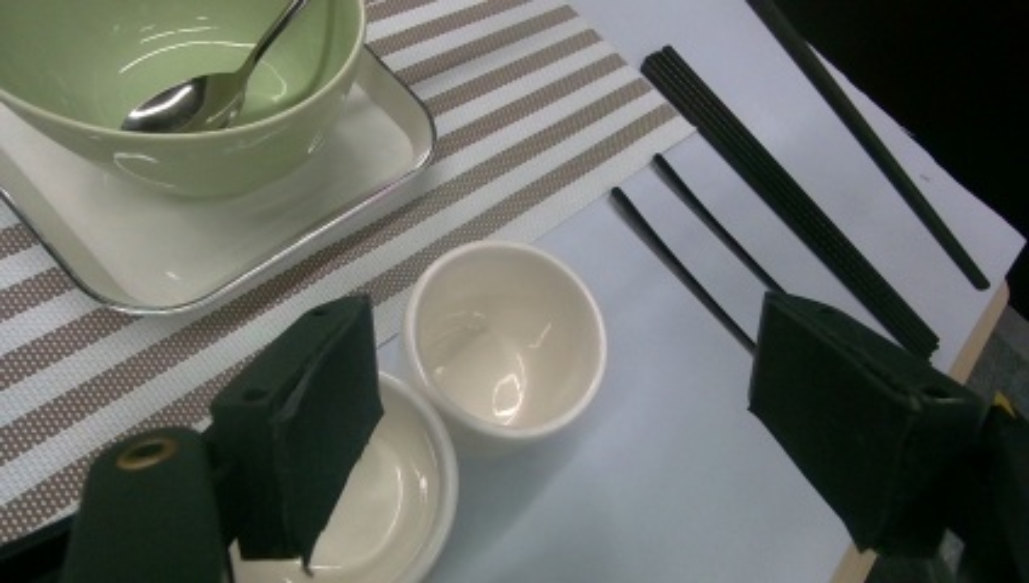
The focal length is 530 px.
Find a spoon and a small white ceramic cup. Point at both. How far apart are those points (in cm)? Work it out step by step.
Spoon: pixel (197, 105), depth ≈ 19.6 cm
Small white ceramic cup: pixel (501, 334), depth ≈ 21.9 cm
Gap across the image ≈ 14.3 cm
Depth gap = 21.9 - 19.6 = 2.3 cm
Distance = √(gap across the image² + depth gap²) = √(14.3² + 2.3²) = 14.5 cm
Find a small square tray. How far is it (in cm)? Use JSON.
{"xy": [156, 248], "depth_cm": 20.1}
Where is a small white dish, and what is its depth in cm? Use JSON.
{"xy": [387, 530], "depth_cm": 18.2}
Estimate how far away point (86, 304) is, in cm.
18.9
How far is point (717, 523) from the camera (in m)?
0.22
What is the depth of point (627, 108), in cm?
31.0
